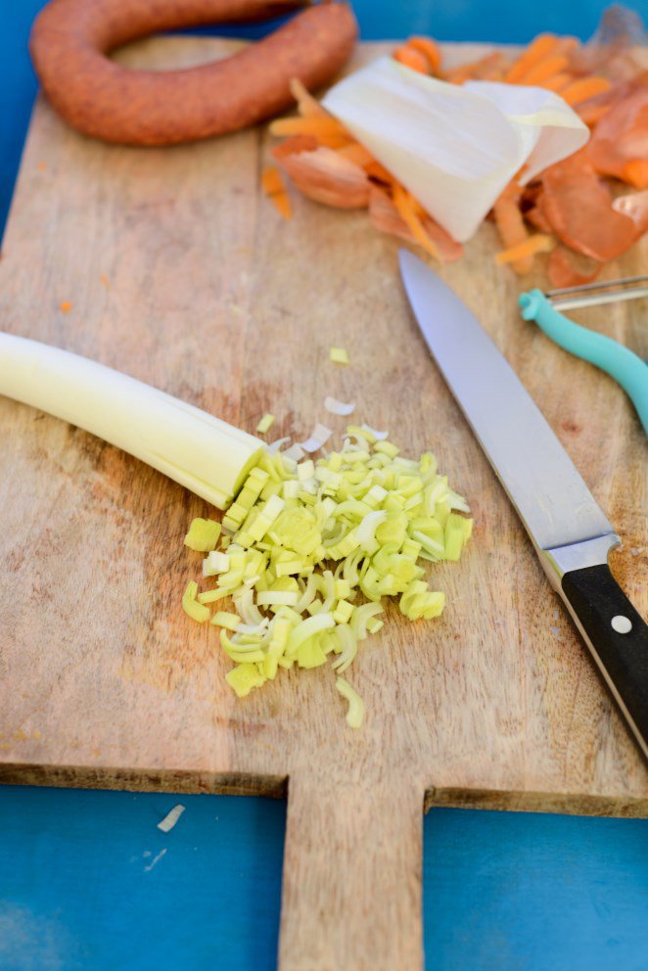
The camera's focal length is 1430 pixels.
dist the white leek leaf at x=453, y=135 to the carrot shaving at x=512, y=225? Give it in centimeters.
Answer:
Around 4.7 centimeters, point to point.
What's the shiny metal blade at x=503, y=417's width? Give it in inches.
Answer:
Roughly 1.0 inches.
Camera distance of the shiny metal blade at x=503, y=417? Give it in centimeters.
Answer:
Approximately 54.8 centimeters.
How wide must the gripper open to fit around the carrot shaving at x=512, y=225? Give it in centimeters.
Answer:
It measures about 1.2 centimeters.
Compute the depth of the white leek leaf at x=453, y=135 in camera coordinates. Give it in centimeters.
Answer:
59.9 centimeters or so.
